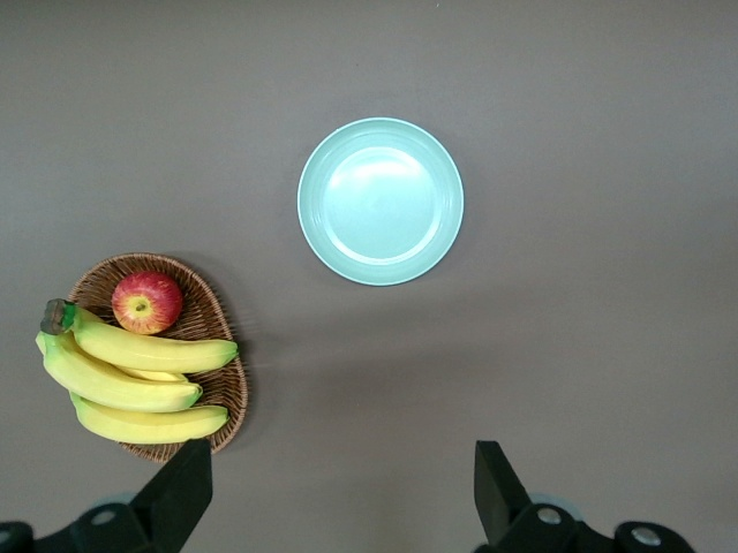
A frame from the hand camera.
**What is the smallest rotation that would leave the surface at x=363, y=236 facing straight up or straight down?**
2°

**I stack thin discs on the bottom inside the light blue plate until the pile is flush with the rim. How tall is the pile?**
1.6 centimeters

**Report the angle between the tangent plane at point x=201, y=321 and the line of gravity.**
75°

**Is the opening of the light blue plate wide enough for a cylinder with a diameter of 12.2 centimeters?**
yes

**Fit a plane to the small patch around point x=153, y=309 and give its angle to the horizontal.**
29°

